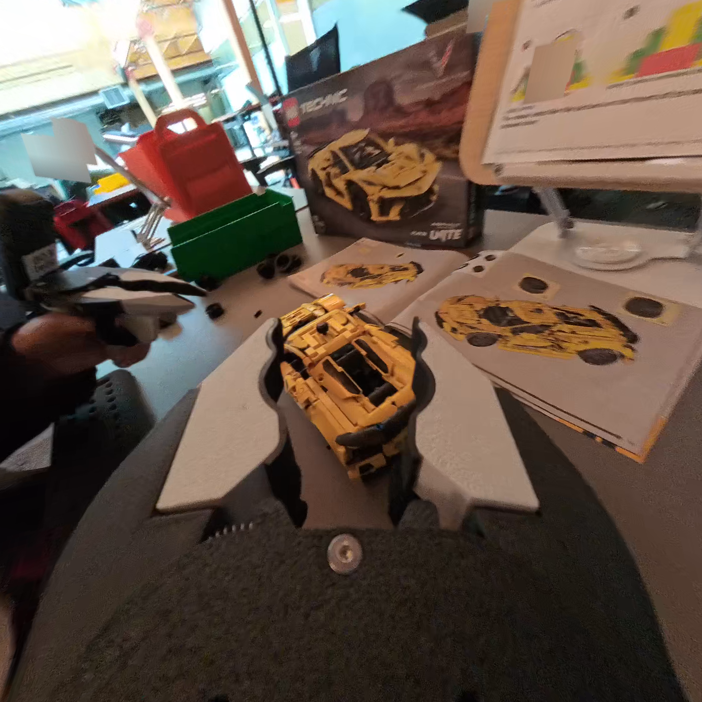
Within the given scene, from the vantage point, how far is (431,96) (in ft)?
1.295

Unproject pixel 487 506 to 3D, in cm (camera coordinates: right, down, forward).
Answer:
(2.8, 3.2, 6.1)

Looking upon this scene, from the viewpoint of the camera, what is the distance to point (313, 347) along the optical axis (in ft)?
0.972

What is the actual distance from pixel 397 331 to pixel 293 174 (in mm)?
922

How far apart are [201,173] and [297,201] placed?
1.131 feet

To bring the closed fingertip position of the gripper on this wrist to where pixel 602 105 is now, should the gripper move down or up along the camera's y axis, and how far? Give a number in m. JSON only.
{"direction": "up", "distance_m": 0.206}

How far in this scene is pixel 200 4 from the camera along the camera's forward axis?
461.1cm

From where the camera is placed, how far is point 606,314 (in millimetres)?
310

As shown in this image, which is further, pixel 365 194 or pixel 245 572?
pixel 365 194

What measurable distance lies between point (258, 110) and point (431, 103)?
4.215 m

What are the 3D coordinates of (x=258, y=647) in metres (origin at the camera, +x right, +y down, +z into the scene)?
(-0.013, 0.040, 0.040)

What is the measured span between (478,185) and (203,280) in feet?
1.798

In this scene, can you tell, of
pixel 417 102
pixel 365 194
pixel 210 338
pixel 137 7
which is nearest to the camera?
pixel 417 102

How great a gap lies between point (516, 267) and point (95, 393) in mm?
601

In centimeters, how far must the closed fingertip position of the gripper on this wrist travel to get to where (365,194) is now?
49.3

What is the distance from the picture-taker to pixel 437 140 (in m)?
0.420

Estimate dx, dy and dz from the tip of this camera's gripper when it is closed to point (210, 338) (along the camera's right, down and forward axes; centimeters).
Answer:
(-23.5, -0.5, 34.0)

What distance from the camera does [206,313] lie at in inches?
22.25

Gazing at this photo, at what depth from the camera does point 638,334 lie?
0.286 metres

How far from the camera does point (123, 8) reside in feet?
14.426

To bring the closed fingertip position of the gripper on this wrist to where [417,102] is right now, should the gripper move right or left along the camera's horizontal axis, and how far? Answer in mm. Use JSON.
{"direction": "right", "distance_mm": 93}

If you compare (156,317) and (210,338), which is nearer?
(156,317)

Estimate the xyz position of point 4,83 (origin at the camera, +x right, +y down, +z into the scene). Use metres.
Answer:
(-4.660, -3.589, 3.958)

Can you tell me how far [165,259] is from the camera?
0.821 meters

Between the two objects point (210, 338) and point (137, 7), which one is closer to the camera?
point (210, 338)

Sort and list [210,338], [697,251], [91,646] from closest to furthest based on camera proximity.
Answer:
[91,646], [697,251], [210,338]

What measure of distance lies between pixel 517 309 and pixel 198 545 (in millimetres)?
375
